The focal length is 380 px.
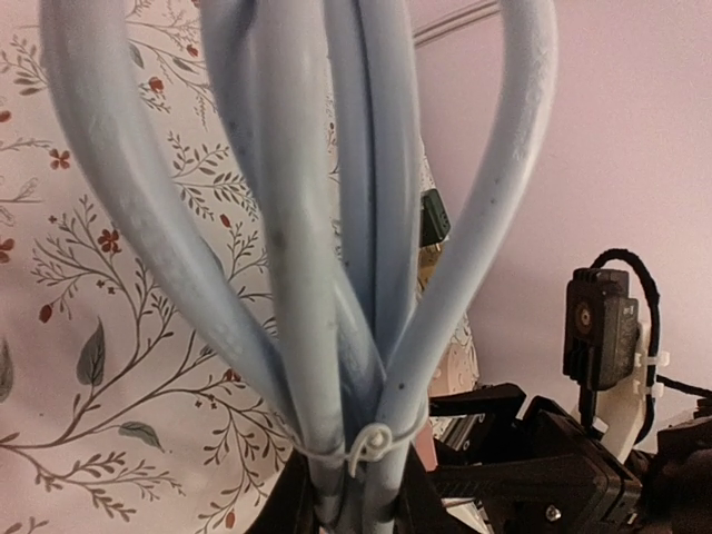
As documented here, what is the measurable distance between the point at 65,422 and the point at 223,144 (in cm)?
20.0

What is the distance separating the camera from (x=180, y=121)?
21.7 centimetres

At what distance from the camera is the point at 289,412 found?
6.3 cm

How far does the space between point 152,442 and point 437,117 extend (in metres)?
0.728

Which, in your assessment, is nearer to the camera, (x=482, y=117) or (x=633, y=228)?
(x=633, y=228)

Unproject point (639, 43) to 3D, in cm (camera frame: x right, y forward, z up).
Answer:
(54.5, 49.5, 41.4)

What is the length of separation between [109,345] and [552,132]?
72.1cm

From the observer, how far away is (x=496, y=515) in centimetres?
14.6

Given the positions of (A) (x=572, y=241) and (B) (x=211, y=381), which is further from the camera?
(A) (x=572, y=241)

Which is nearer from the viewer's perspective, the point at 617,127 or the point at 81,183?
the point at 81,183

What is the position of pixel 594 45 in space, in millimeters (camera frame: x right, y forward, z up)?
(463, 543, 415)

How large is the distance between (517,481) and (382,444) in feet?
0.293

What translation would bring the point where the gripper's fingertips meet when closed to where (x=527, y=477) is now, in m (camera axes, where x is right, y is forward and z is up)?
(0.065, 0.023, -0.028)

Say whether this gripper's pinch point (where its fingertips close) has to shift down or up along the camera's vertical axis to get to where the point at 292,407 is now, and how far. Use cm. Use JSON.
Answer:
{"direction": "up", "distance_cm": 2.7}

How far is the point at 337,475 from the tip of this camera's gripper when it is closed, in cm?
2.8

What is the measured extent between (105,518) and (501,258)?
689 mm

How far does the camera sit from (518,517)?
125 mm

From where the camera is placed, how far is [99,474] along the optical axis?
127mm

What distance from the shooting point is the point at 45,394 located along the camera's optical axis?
4.65 inches

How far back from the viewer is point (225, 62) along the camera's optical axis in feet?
0.153

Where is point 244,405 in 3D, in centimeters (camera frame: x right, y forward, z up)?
(-6.5, 21.2, -8.7)

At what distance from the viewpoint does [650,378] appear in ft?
0.415

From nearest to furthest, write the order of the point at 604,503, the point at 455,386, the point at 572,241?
the point at 604,503 → the point at 455,386 → the point at 572,241

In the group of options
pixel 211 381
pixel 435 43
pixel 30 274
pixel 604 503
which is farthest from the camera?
pixel 435 43

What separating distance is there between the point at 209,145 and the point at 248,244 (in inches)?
2.89

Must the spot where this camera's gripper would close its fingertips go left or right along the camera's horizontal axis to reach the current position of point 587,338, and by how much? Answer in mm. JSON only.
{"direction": "right", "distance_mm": 106}

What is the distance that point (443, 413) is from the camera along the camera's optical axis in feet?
0.609
